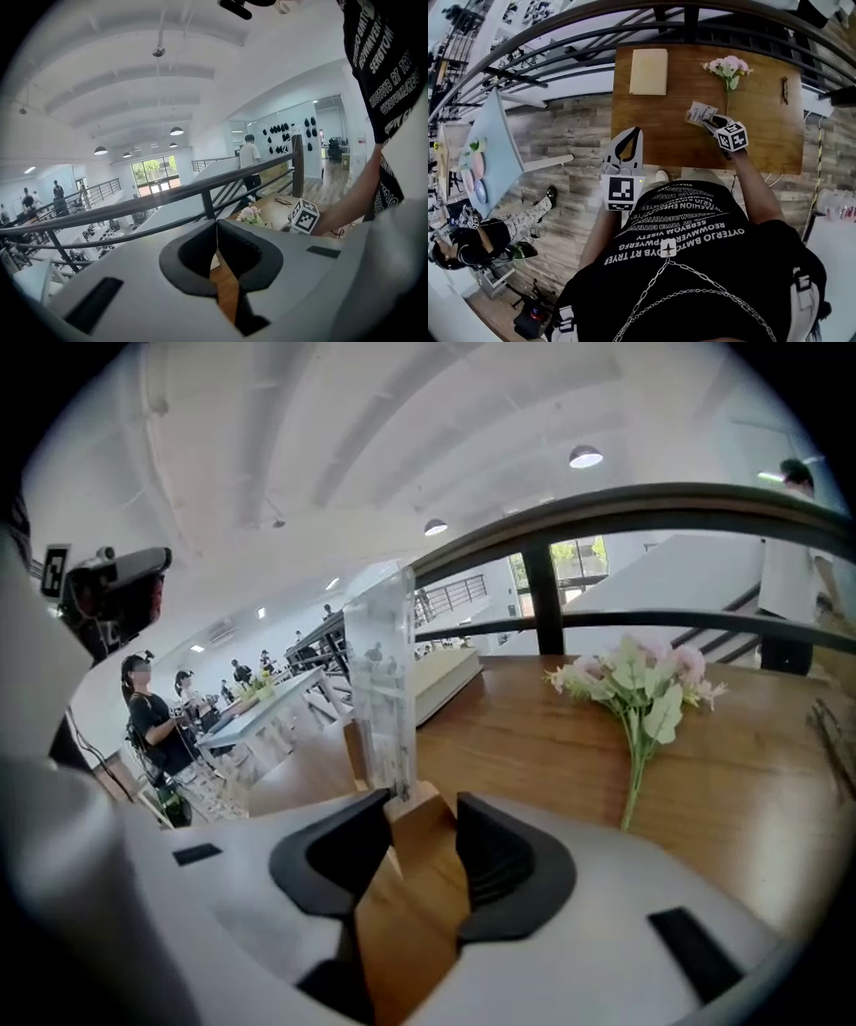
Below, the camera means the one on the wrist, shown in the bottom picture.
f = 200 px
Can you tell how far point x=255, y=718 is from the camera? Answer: 0.854 m.
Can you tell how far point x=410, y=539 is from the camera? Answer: 4.616 m.
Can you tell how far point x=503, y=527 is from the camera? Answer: 0.339 m.
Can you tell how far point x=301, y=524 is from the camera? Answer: 3.131 m.
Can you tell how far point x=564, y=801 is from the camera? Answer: 0.143 m.
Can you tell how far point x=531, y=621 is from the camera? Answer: 0.436 m.
